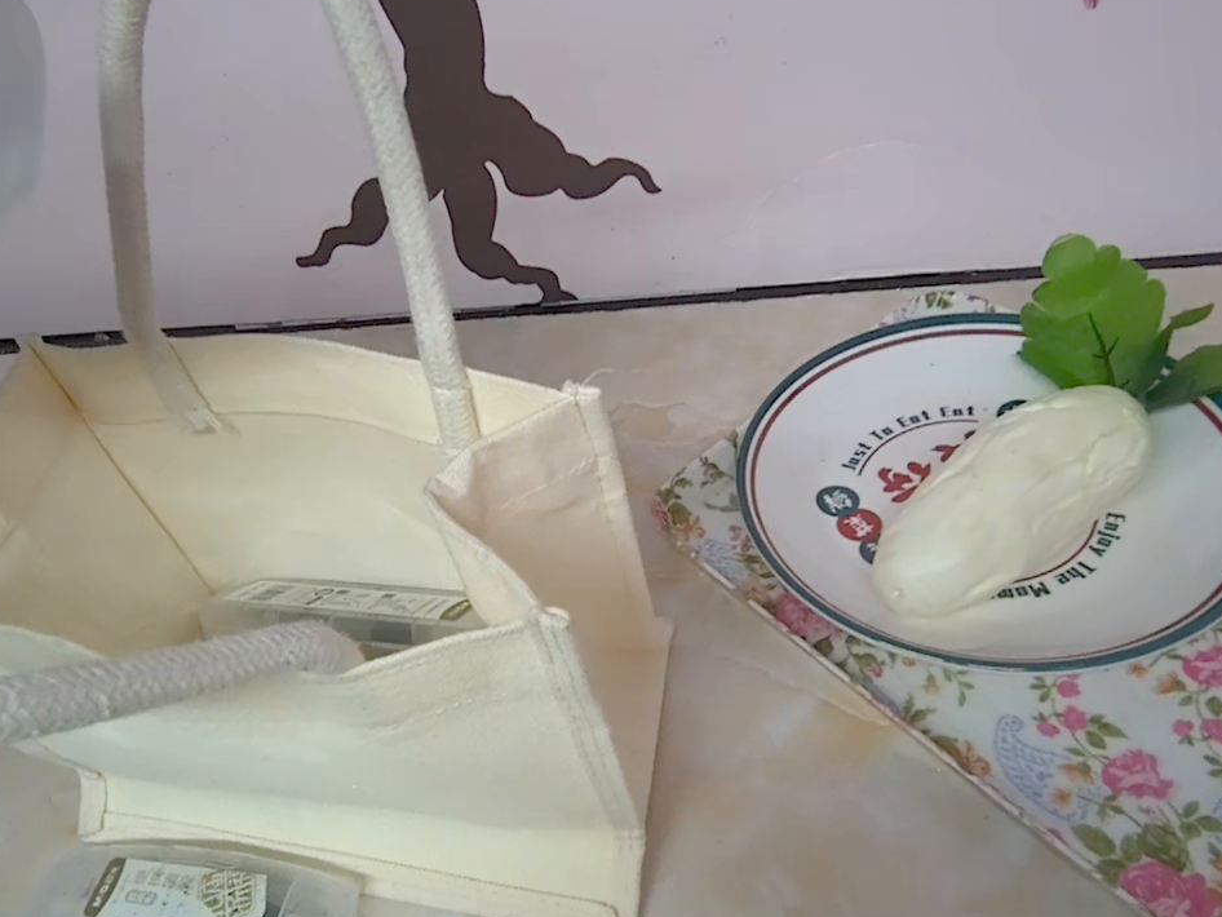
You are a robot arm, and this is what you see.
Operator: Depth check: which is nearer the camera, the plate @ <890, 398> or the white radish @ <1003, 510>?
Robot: The white radish
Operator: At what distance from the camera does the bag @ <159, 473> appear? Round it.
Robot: 34 centimeters
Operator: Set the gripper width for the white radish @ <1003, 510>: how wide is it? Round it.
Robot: 5 centimeters
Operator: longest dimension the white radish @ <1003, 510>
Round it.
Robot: 12 centimeters
